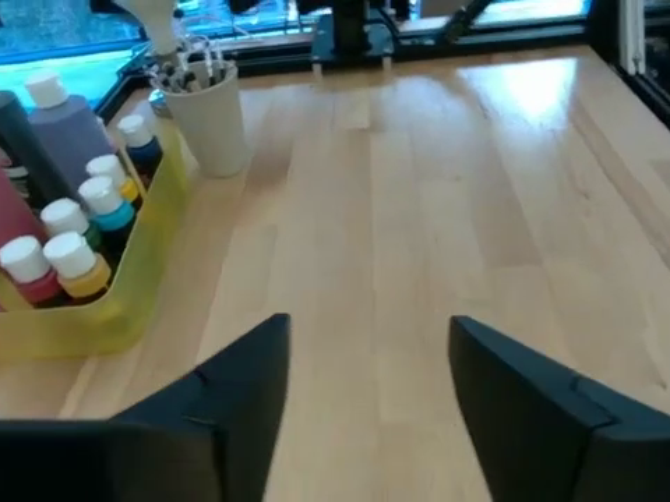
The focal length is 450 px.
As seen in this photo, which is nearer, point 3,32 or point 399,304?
point 399,304

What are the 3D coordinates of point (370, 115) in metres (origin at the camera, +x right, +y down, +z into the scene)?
(0.046, -0.178, 0.592)

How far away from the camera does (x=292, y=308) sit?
1.235 ft

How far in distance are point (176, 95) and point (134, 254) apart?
0.178 metres

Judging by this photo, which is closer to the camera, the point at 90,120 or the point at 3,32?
the point at 90,120

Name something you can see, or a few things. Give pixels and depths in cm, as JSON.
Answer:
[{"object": "pale cup", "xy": [208, 119], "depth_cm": 46.9}]

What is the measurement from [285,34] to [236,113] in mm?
378

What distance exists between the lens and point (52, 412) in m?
0.328

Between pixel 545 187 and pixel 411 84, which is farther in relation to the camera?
pixel 411 84

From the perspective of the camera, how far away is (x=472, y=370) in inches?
3.45

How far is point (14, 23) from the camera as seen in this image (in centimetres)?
302.5

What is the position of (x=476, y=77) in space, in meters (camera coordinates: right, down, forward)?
(0.198, -0.244, 0.637)

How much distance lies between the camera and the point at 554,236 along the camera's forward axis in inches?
15.87

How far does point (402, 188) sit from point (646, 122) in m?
0.299

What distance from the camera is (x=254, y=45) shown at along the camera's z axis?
76.8cm

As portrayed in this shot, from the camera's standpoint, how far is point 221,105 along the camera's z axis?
0.466 m

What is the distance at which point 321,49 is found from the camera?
70.6 centimetres

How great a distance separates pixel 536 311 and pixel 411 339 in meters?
0.100
